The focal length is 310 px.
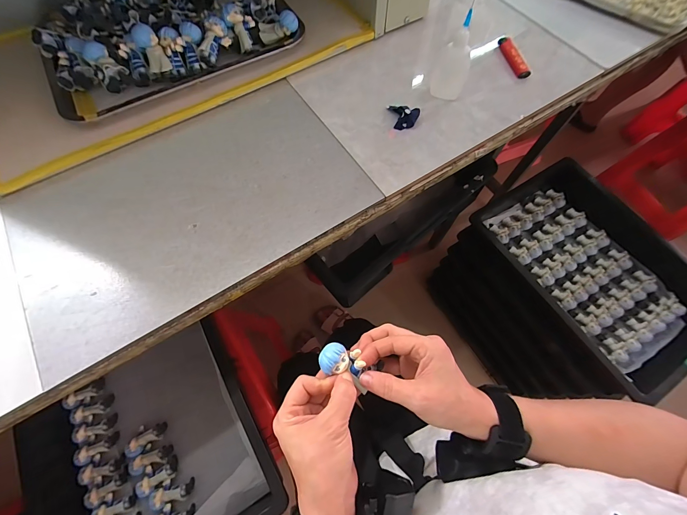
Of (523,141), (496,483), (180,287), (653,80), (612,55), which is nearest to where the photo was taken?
(496,483)

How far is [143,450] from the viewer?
1.654 feet

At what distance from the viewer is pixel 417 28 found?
0.51 m

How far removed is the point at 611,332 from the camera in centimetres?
63.4

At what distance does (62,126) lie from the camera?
395 mm

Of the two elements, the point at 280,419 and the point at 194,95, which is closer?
the point at 280,419

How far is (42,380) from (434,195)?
0.68m

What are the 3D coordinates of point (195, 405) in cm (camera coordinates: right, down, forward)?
(-26.5, 26.6, 55.2)

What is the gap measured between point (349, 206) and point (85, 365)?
31.5 centimetres

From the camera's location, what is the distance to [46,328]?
0.31 m

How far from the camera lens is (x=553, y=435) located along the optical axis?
26.0cm

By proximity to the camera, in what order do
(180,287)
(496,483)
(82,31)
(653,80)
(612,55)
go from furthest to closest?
(653,80) → (612,55) → (82,31) → (180,287) → (496,483)

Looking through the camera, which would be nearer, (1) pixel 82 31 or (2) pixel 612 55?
(1) pixel 82 31

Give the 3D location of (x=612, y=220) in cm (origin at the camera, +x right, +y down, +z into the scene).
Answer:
(60.0, -8.2, 68.5)

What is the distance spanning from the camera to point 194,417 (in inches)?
21.39

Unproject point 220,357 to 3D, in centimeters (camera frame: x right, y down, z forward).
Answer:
(-20.1, 16.4, 50.5)

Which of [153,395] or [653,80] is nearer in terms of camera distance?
[153,395]

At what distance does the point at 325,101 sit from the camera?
436 mm

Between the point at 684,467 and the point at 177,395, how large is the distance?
0.65m

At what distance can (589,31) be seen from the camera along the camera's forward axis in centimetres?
53.6

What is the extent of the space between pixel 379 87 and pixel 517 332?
630 mm

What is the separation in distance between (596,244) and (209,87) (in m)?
0.84

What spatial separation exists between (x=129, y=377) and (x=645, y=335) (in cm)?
99.6
